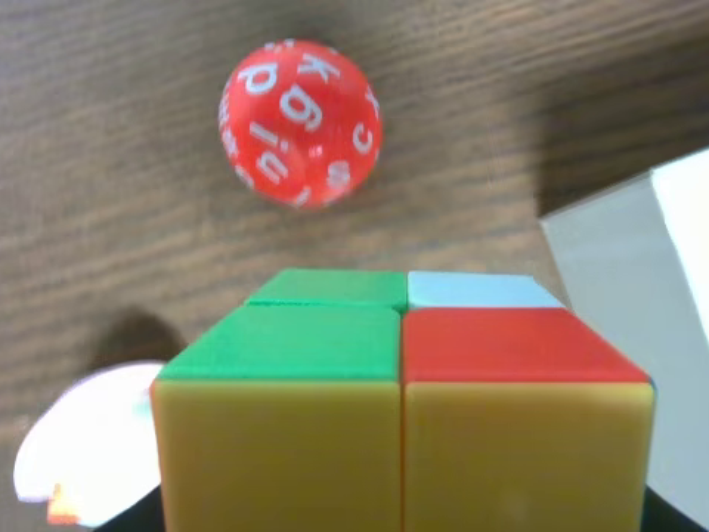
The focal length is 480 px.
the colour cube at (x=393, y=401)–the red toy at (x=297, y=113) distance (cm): 13.3
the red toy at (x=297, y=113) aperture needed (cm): 6.0
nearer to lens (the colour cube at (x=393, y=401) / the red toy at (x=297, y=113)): colour cube
